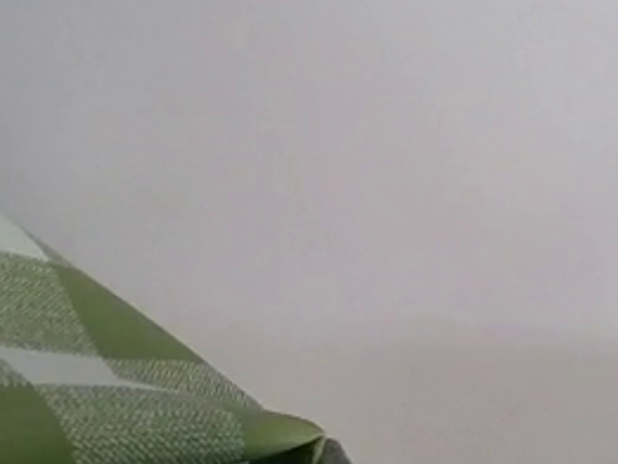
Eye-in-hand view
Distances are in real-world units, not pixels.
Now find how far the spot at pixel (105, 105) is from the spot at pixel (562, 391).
0.44 meters.
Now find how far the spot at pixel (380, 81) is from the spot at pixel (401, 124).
0.04 meters.
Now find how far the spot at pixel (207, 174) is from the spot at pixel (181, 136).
0.04 meters.
